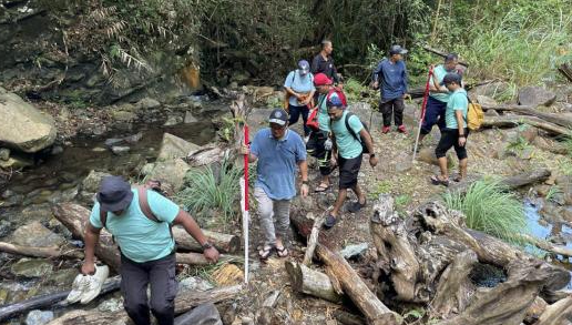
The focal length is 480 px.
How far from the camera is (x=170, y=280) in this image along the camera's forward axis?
156 inches

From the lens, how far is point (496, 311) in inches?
152

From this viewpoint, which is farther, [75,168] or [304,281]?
[75,168]

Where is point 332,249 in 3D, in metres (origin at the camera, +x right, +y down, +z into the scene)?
(0.56, 1.05, 5.83)

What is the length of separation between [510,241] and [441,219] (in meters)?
1.46

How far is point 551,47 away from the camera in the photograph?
467 inches

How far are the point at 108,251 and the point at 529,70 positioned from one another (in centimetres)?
1080

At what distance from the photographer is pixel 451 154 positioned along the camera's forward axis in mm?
8715

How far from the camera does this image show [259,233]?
20.2ft

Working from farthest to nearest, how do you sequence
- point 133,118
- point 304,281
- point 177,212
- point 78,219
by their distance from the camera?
point 133,118
point 78,219
point 304,281
point 177,212

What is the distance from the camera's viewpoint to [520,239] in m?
6.04

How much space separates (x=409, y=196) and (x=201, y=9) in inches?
333

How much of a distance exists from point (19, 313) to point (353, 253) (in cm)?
358

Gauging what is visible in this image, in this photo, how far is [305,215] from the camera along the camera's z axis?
608cm

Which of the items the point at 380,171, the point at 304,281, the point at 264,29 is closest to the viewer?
the point at 304,281

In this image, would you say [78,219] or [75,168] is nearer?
[78,219]

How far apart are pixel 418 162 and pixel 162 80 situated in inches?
298

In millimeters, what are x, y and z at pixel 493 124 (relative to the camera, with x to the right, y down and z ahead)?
(4223, -765, 9690)

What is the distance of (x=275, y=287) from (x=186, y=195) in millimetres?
2191

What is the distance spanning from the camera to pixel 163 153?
29.1ft

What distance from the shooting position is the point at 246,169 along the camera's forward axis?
505 cm

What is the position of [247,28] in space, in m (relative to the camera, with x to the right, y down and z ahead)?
(-1.11, -3.90, 14.14)

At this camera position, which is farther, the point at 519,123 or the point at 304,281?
the point at 519,123
